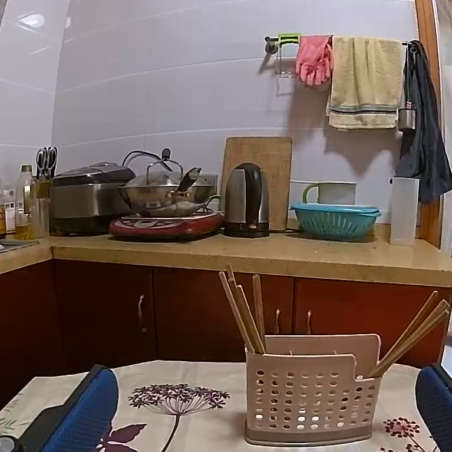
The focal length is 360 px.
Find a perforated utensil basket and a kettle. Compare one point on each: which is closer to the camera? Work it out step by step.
Perforated utensil basket: pixel (309, 393), depth ≈ 44.2 cm
Kettle: pixel (246, 188), depth ≈ 107.7 cm
Depths: 44.2 < 107.7
Closer to the camera: perforated utensil basket
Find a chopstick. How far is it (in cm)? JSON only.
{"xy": [439, 313], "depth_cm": 39.6}
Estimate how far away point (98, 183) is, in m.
1.089
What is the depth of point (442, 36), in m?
1.281
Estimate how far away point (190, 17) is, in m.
1.266
